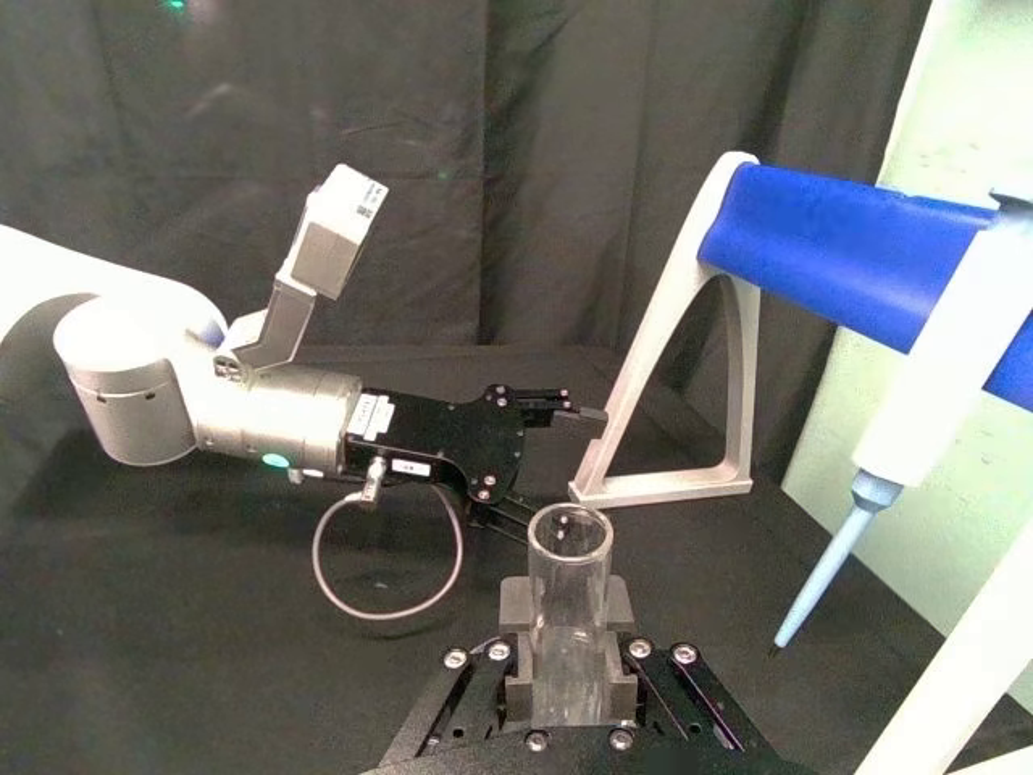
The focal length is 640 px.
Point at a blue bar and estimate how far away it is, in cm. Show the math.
Position in the image: (865, 257)
Edges: (812, 310), (868, 186)
Size in pixels = sqrt((868 - 812)**2 + (310 - 186)**2) = 136 px
Physical size ~ 6.9 cm
Depth = focal length * physical size / size in pixels = 640 * 6.9 / 136 = 32.5 cm
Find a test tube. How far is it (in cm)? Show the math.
Position in the image: (568, 533)
Edges: (531, 615), (606, 615)
Size in pixels = 606 - 531 = 75 px
Physical size ~ 1.6 cm
Depth = focal length * physical size / size in pixels = 640 * 1.6 / 75 = 13.7 cm
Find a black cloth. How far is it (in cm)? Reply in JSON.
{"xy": [173, 641], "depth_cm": 35.6}
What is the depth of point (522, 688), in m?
0.134
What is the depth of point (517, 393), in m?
0.398
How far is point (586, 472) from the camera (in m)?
0.513
